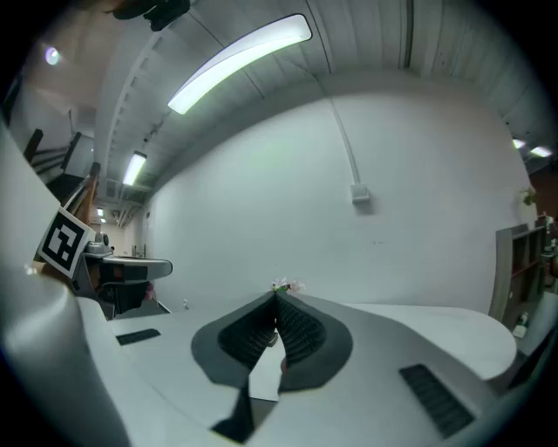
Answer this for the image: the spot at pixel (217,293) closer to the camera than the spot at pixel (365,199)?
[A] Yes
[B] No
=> B
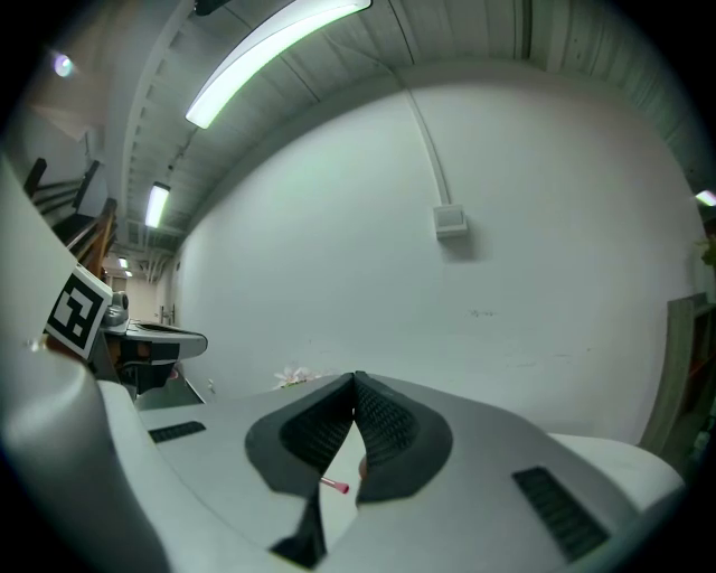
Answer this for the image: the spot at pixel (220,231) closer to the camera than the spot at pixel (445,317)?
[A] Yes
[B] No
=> B
